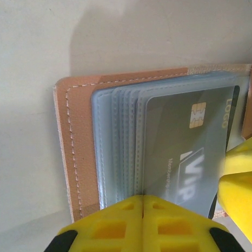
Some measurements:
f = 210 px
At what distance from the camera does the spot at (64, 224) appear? The spot at (64, 224) sits about 92 millimetres away.
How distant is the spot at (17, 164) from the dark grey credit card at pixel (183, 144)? Just about 65 millimetres.
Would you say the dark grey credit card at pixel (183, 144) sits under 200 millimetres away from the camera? yes
